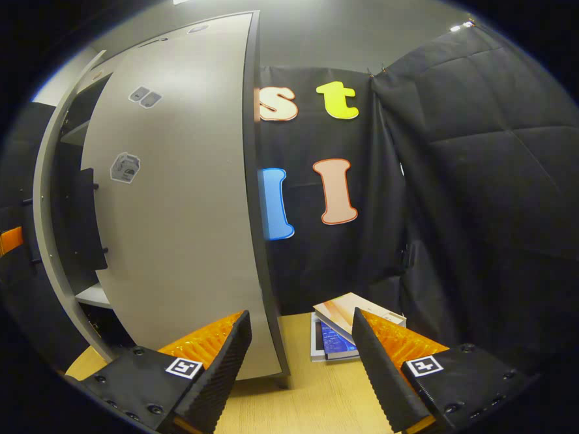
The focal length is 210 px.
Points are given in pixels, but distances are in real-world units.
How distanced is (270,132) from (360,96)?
583 millimetres

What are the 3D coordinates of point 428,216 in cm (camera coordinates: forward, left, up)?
(71.3, -56.3, 1.2)

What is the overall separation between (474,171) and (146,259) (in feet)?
2.741

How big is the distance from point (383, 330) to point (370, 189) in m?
0.865

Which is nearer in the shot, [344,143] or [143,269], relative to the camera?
[143,269]

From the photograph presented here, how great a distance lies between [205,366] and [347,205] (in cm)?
82.7

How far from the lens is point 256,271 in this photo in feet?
0.936

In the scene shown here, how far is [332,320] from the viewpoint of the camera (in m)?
0.526

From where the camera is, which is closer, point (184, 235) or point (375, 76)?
point (184, 235)

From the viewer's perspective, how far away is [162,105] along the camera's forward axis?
21.4 centimetres

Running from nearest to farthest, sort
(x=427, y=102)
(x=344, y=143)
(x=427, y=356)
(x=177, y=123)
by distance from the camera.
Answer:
(x=427, y=356)
(x=177, y=123)
(x=427, y=102)
(x=344, y=143)

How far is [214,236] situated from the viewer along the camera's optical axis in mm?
265

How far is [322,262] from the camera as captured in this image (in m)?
0.798

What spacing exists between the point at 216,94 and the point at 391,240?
0.881 metres

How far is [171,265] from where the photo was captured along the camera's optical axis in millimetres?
249

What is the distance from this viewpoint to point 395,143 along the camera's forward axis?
838 millimetres

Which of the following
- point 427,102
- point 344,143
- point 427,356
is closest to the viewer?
point 427,356

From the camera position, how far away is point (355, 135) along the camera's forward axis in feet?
2.831

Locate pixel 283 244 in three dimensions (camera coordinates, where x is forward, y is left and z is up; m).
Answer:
(0.759, 0.021, -0.115)

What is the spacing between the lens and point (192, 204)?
251 mm

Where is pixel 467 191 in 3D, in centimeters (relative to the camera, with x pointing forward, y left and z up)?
(48.4, -57.3, 10.4)

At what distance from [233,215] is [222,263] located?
0.253ft
